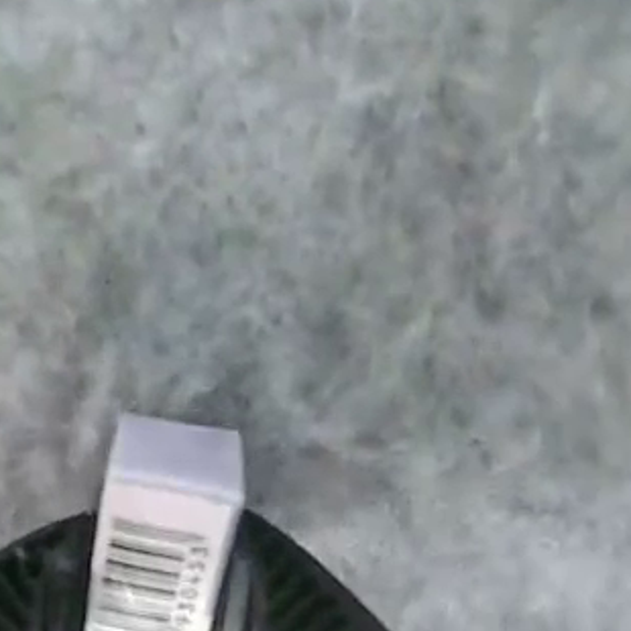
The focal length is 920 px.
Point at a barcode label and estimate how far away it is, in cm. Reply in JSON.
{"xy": [151, 566], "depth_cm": 11.5}
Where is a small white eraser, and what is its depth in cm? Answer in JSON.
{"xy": [174, 485], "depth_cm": 10.9}
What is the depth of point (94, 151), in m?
0.111
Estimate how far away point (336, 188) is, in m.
0.111
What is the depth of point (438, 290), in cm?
11.4
